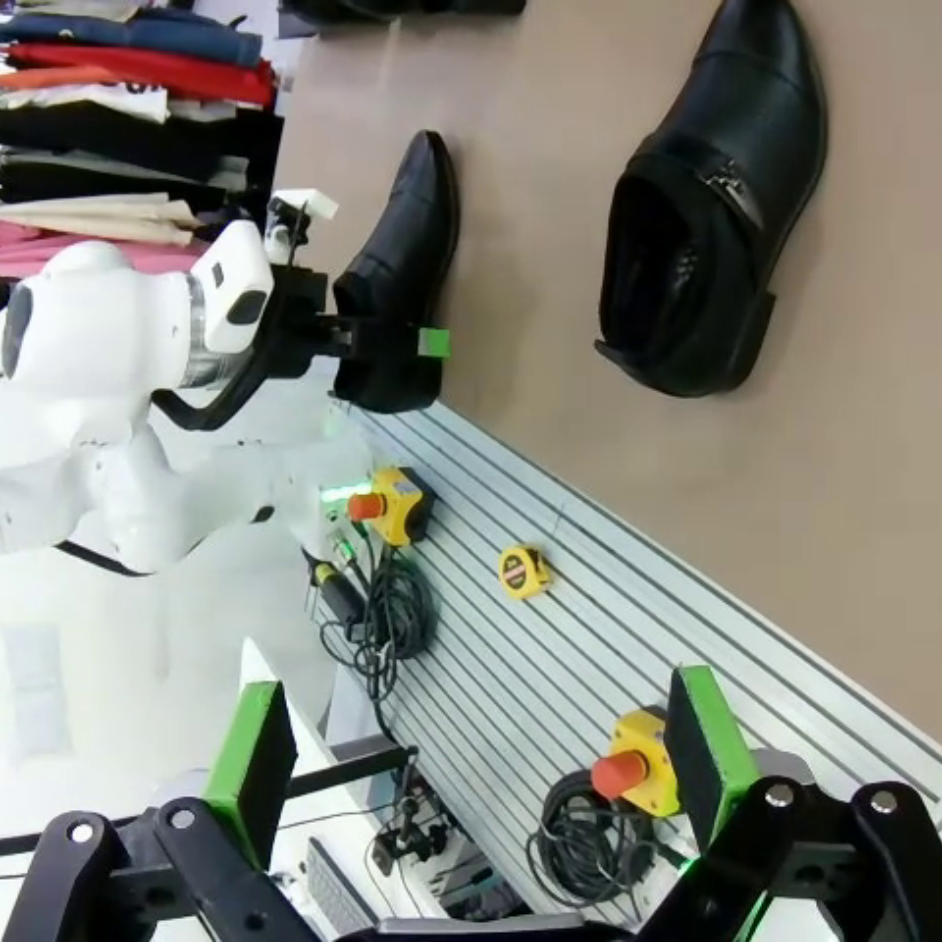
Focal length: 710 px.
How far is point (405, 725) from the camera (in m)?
1.06
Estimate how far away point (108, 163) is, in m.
1.51
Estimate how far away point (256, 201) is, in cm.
186.6
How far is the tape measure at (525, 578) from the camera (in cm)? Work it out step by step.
Physical size ≈ 5.8 cm
Opposite edges: (513, 549), (533, 595)
Apparent size = √((533 - 513)² + (595 - 549)²) = 50 px
Distance = focal length × physical size / apparent size = 710 × 5.8 / 50 = 82.4 cm
